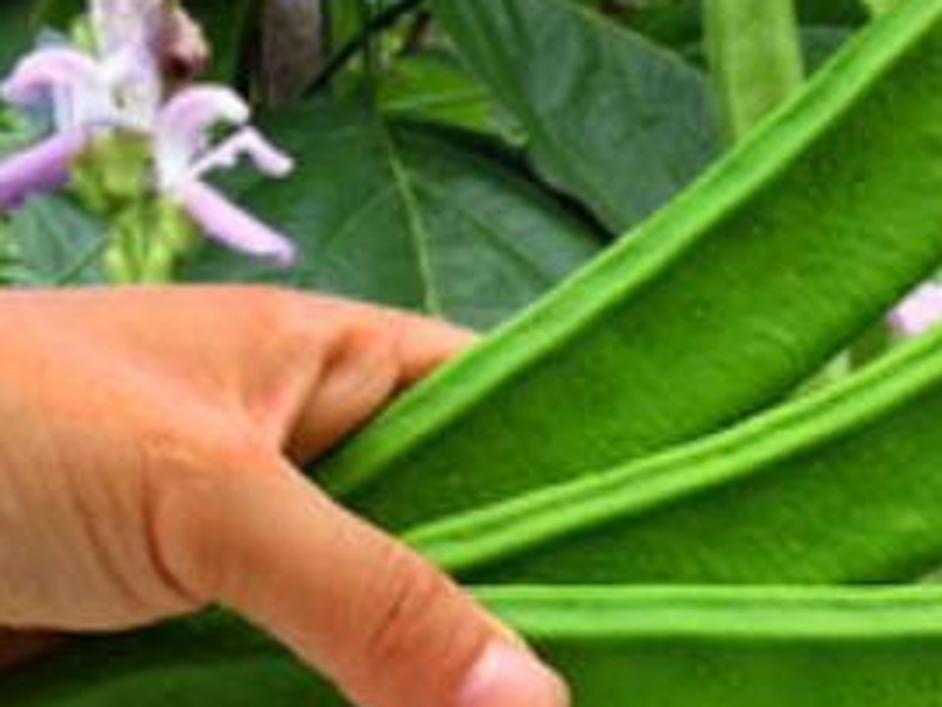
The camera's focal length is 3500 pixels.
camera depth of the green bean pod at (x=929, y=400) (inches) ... 18.0
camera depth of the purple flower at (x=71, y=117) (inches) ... 23.4
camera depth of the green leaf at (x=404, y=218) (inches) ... 24.8
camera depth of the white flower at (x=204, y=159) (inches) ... 23.3
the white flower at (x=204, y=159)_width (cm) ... 2.0
